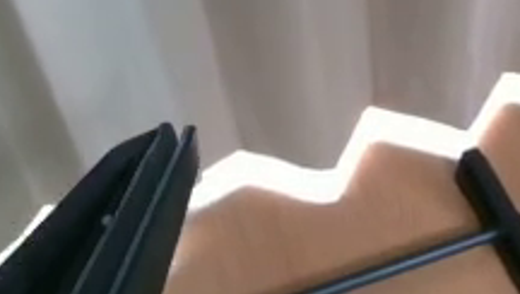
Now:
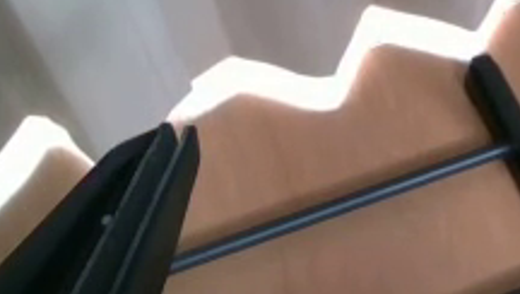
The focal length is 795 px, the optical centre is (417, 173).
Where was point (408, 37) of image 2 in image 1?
[403, 135]
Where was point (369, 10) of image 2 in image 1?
[368, 111]
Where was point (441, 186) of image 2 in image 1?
[434, 270]
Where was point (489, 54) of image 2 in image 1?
[479, 149]
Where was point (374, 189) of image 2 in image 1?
[370, 272]
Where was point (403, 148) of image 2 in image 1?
[398, 235]
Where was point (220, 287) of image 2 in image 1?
out of view
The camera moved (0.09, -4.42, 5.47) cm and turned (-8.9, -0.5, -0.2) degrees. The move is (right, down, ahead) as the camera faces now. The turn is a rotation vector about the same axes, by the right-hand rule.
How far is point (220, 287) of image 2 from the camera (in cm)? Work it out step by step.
In image 1: out of view, so can't triangulate
Depth by eye ~ 79.9 cm
